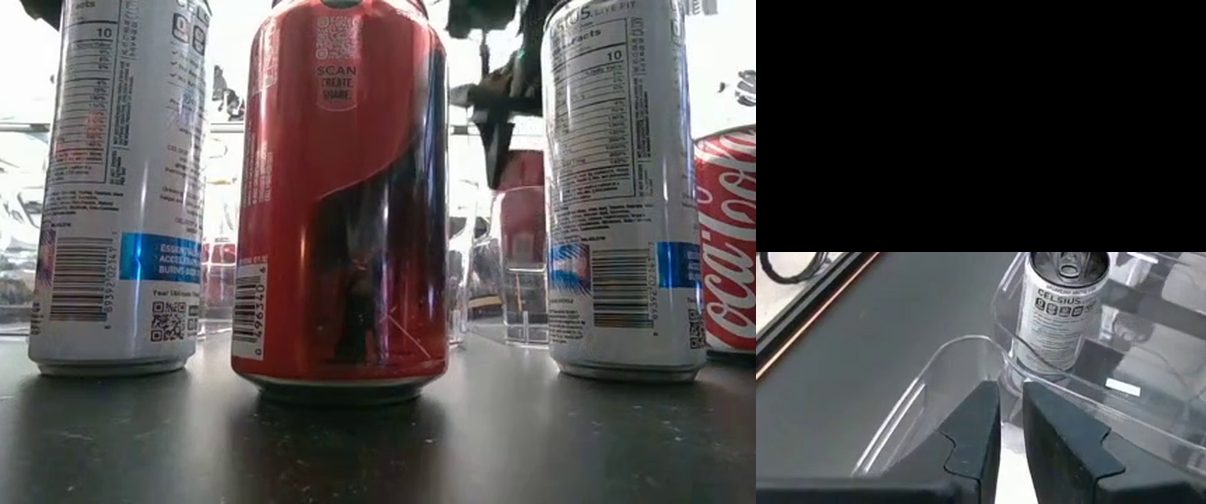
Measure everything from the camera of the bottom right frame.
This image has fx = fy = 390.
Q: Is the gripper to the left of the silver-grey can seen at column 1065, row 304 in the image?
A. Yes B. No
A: A
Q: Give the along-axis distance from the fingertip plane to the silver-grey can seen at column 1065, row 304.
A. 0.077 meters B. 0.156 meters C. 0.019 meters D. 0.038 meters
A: B
